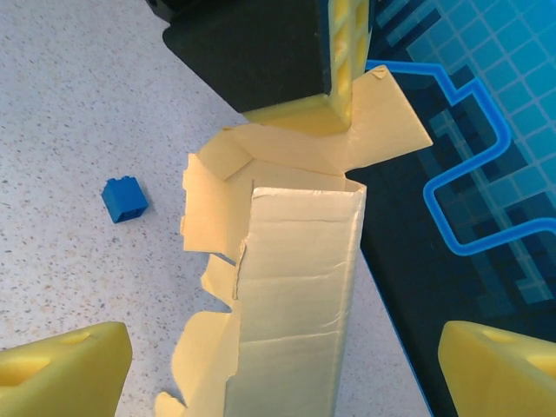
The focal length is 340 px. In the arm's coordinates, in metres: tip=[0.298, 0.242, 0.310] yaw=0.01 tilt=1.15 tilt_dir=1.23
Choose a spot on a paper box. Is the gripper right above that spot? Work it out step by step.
Paper box: pixel (300, 296)
Spot straight below the gripper: (249, 348)
Gap right in the image: about 0.011 m
Gap up in the image: about 0.016 m
Image right, in the arm's axes = (cos(yaw), sin(yaw)) = (cos(0.01), sin(0.01)) = (1.000, 0.010)
Image up, in the arm's axes = (-sin(yaw), cos(yaw)) = (-0.010, 1.000)
Move = gap right * image right + gap up * image up = 0.011 * (1.000, 0.010) + 0.016 * (-0.010, 1.000) = (0.011, 0.016) m
Goal = tip + move = (0.298, 0.242) + (0.011, 0.016) = (0.309, 0.258) m
Distance to move = sqrt(0.011^2 + 0.016^2) = 0.019 m
Lined up (within 0.02 m)? 0.019 < 0.02, so yes
